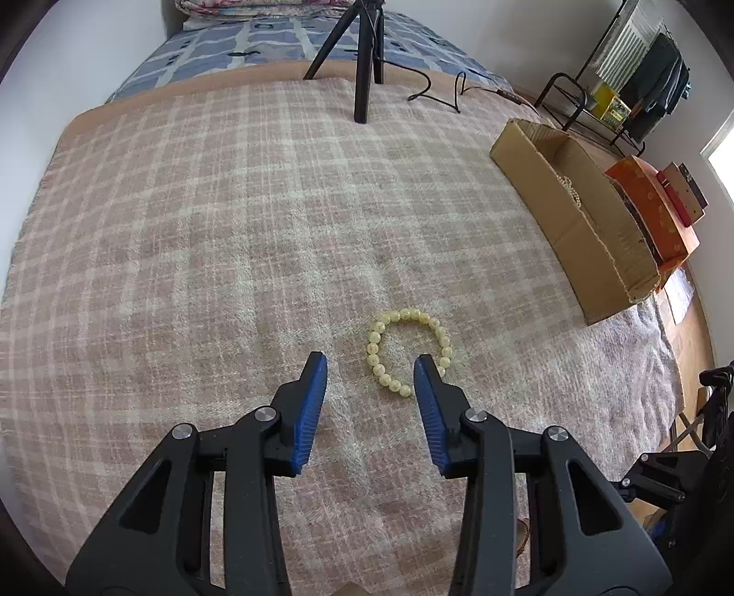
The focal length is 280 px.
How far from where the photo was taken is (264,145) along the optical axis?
24.5cm

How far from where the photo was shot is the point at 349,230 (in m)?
0.220

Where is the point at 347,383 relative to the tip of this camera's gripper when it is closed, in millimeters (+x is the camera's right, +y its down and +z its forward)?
(-13, 25, 41)

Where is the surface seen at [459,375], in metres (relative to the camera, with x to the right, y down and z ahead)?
(0.065, 0.061, 0.188)

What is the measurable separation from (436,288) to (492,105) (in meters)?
0.441

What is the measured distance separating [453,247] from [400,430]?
0.154 meters

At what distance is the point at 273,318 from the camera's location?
0.178 metres

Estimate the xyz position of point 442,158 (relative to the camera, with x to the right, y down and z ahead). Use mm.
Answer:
(84, -148, 289)

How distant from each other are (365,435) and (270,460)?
0.109 m

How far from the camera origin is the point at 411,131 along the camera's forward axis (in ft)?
0.988

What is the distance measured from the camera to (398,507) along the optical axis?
144mm

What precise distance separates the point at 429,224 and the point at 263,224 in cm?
14.0

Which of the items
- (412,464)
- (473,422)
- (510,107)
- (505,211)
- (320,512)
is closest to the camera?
(473,422)

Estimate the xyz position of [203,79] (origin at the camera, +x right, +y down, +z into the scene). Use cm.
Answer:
(-25.8, -32.8, 29.3)

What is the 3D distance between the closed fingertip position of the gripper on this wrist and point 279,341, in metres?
0.071

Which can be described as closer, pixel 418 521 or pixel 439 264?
pixel 418 521

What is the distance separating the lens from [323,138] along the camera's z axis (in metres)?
0.265

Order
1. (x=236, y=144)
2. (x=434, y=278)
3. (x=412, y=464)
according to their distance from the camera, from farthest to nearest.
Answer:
(x=236, y=144) > (x=434, y=278) > (x=412, y=464)

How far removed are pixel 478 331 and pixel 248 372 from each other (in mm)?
166

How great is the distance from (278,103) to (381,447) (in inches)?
14.66

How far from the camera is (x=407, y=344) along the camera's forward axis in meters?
0.190

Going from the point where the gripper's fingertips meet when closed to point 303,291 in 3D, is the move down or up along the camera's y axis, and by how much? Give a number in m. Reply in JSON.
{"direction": "up", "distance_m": 0.033}

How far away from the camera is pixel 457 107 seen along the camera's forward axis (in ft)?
1.191

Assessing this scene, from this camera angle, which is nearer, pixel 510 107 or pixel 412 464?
pixel 412 464

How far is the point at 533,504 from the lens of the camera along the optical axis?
53 mm

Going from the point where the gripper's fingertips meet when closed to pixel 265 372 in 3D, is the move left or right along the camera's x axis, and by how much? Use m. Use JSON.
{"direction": "left", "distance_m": 0.064}

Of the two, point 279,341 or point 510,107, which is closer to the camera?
point 279,341
